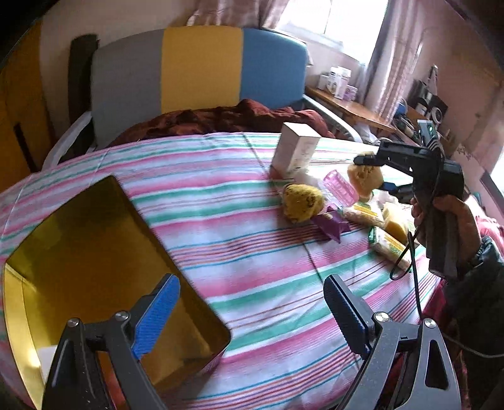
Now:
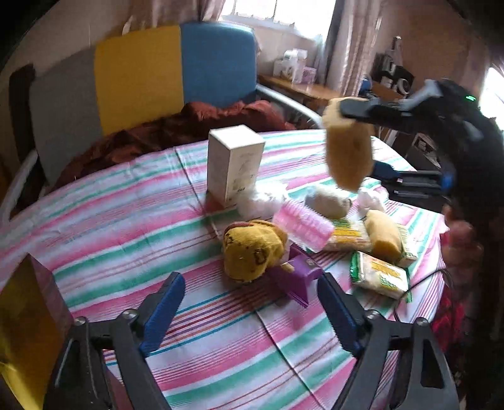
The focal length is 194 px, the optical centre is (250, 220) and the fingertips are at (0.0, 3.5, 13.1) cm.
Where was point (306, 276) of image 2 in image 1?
[339, 223]
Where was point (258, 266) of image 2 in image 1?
[309, 208]
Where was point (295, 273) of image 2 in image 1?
[332, 220]
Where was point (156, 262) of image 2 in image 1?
[233, 201]
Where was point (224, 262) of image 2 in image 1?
[284, 208]
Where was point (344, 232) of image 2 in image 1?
[366, 211]
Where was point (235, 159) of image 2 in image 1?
[300, 144]
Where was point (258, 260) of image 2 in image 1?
[309, 204]
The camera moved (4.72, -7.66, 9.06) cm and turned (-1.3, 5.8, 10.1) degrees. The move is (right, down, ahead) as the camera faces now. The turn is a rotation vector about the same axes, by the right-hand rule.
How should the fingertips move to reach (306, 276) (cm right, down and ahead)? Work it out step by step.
Match in image 1: (339, 223)
Lens distortion: small
Corrected for the turn = (339, 223) rotated by (1.3, -5.8, -10.1) degrees = (315, 205)
Shift in y = 205 - 276 = -71 px
Pixels from centre = 205 - 220 = -15 px
Depth = (focal length * move down - pixels from centre * move ahead) / shift = (194 * (-7.66) - (-15) * 9.06) / (-71) = (-1486.04 - (-135.9)) / (-71) = -1350.14 / (-71) = 19.0 cm
Right of the camera ~ 5.8 cm
Down from the camera ~ 5.8 cm
Offset = (right, down, depth) - fingertips = (5.8, 5.8, 19.0) - (0.0, 3.5, 13.1) = (5.8, 2.3, 5.9) cm
Would closing now pinch that exact spot? no
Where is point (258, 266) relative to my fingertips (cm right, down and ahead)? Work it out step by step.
Match in image 1: (309, 208)
Lens distortion: small
Corrected for the turn = (309, 208) rotated by (1.3, -5.8, -10.1) degrees = (285, 196)
Shift in y = 196 - 266 = -70 px
Pixels from centre = 196 - 220 = -24 px
Depth = (focal length * move down - pixels from centre * move ahead) / shift = (194 * (-7.66) - (-24) * 9.06) / (-70) = (-1486.04 - (-217.44)) / (-70) = -1268.6 / (-70) = 18.1 cm
Right of the camera = (x - centre x) * depth / focal length = (258 - 250) * 18.1 / 194 = 0.7 cm
Down from the camera = (y - centre y) * depth / focal length = (266 - 220) * 18.1 / 194 = 4.3 cm
Offset = (right, down, depth) - fingertips = (0.7, 4.3, 18.1) - (0.0, 3.5, 13.1) = (0.7, 0.8, 5.0) cm
Would closing now pinch that exact spot? no
